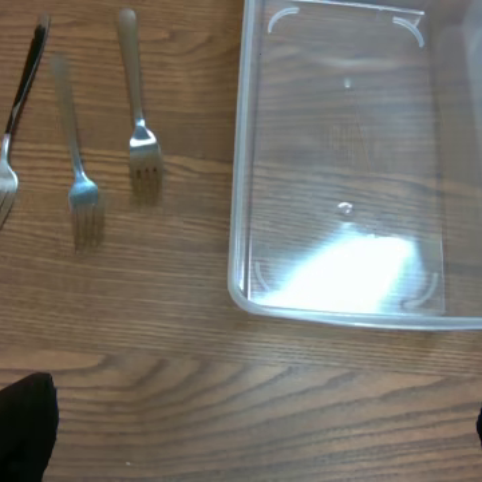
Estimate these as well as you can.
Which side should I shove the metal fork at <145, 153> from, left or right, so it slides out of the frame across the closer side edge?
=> right
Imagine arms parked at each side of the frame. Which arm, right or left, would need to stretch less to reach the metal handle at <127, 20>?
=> left
